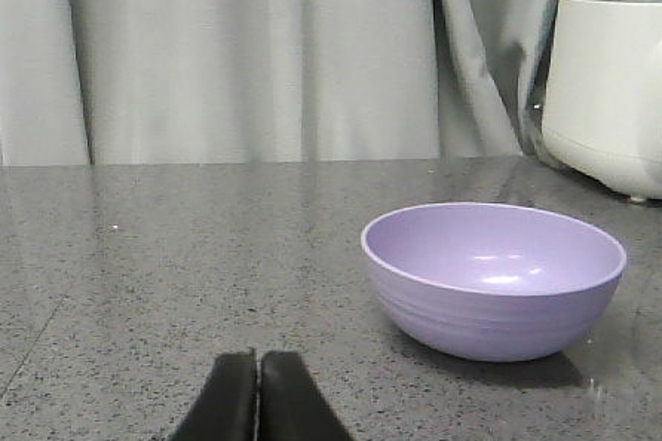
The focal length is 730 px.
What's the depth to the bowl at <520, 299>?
13.1 inches.
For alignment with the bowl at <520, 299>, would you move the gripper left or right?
Right.
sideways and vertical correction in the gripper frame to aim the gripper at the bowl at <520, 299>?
4.7 inches right and 3.2 inches down.
